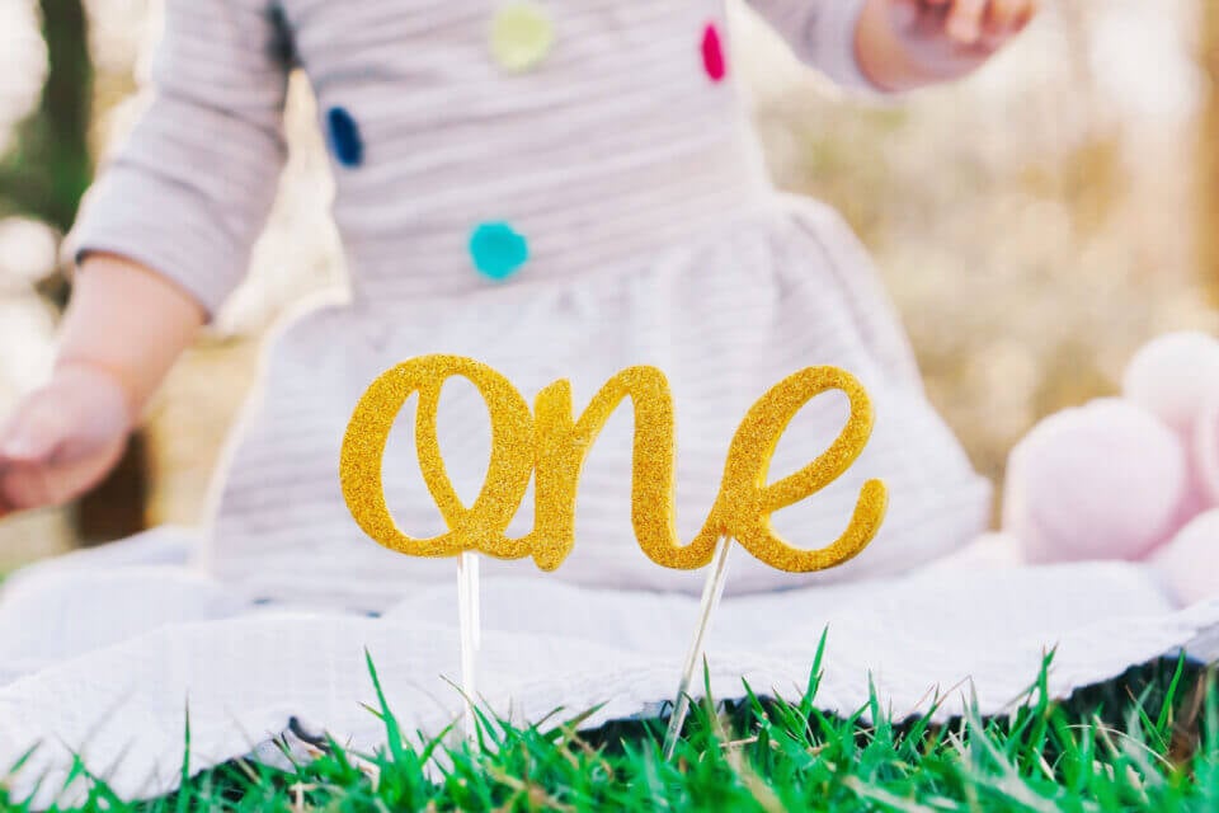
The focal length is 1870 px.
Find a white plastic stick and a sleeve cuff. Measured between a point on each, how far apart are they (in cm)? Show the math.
White plastic stick: at (697, 643), depth ≈ 49.9 cm
Sleeve cuff: at (159, 233), depth ≈ 71.3 cm
Difference across the image ≈ 23.5 cm
Depth difference = 71.3 - 49.9 = 21.4 cm
Distance = √(difference across the image² + depth difference²) = √(23.5² + 21.4²) = 31.8 cm
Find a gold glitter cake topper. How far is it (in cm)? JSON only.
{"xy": [568, 451], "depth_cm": 50.8}
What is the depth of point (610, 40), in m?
0.69
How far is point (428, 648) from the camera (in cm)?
54.0
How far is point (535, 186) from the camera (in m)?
0.69
